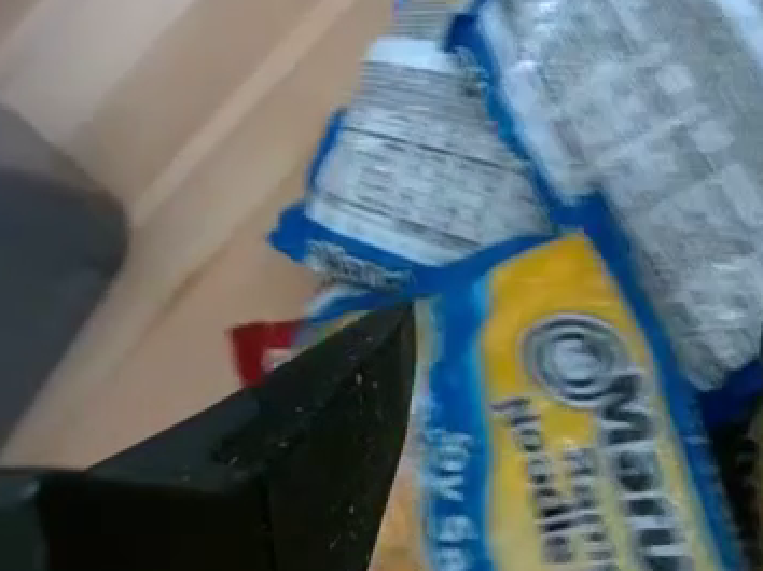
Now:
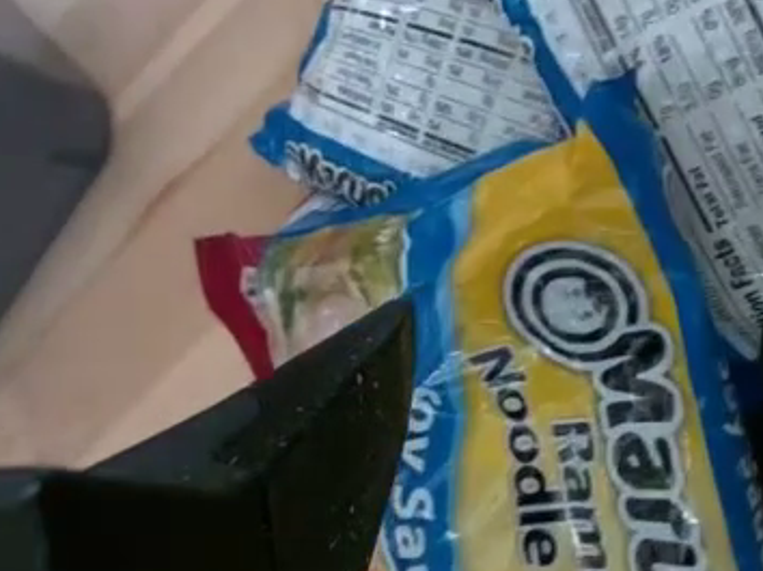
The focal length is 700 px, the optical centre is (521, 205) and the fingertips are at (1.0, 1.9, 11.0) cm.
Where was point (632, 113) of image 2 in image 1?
[608, 215]
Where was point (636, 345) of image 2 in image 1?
[625, 385]
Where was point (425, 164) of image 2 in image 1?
[435, 255]
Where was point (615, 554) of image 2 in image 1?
[619, 544]
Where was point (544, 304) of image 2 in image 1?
[552, 360]
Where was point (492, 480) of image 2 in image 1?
[517, 502]
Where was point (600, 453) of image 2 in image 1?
[603, 469]
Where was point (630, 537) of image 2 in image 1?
[630, 529]
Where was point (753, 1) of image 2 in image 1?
[688, 132]
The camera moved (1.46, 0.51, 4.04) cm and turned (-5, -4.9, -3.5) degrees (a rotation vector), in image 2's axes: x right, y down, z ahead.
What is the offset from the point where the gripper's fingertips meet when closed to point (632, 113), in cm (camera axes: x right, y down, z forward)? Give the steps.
In image 1: (608, 215)
Lens distortion: small
With the camera's turn undone = (608, 215) rotated by (5, 4.9, 3.5) degrees = (671, 161)
Disparity in y = 161 − 113 = 48 px
Pixels from centre = 161 − 205 = -44 px
Depth = (focal length × move down − pixels from centre × move ahead) / disparity = (700 × 0.51 − (-44) × 4.04) / 48 = (357 − (-177.76)) / 48 = 534.76 / 48 = 11.1 cm
Right of the camera = (x − centre x) × depth / focal length = (632 − 521) × 11.1 / 700 = 1.8 cm
Down from the camera = (y − centre y) × depth / focal length = (113 − 205) × 11.1 / 700 = -1.5 cm
From the fingertips = (right, down, depth) − fingertips = (1.8, -1.5, 11.1) − (1.0, 1.9, 11.0) = (0.8, -3.4, 0.1) cm
Would the fingertips close on that exact spot? no
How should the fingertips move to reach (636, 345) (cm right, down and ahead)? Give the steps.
In image 1: (625, 385)
Lens distortion: small
With the camera's turn undone = (625, 385) rotated by (5, 4.9, 3.5) degrees = (675, 331)
Disparity in x = 675 − 636 = 39 px
Pixels from centre = 675 − 521 = 154 px
Depth = (focal length × move right − pixels from centre × move ahead) / disparity = (700 × 1.46 − 154 × 4.04) / 39 = (1022 − 622.16) / 39 = 399.84 / 39 = 10.3 cm
Right of the camera = (x − centre x) × depth / focal length = (636 − 521) × 10.3 / 700 = 1.7 cm
Down from the camera = (y − centre y) × depth / focal length = (345 − 205) × 10.3 / 700 = 2.1 cm
From the fingertips = (right, down, depth) − fingertips = (1.7, 2.1, 10.3) − (1.0, 1.9, 11.0) = (0.7, 0.2, -0.7) cm
Would the fingertips close on that exact spot? yes
